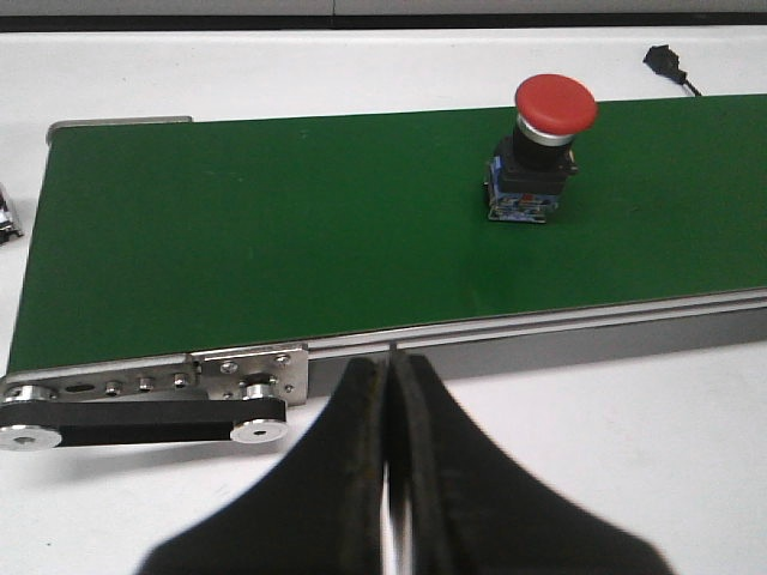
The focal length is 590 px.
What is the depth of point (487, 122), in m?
0.374
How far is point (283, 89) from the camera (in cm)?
47.4
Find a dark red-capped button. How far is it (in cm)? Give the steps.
Location: (555, 102)
Edges: (517, 104), (596, 104)
Span in pixels = 596 - 517 = 79 px
Physical span ≈ 3.6 cm
Distance = focal length × physical span / span in pixels = 590 × 3.6 / 79 = 26.9 cm
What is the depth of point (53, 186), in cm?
31.4
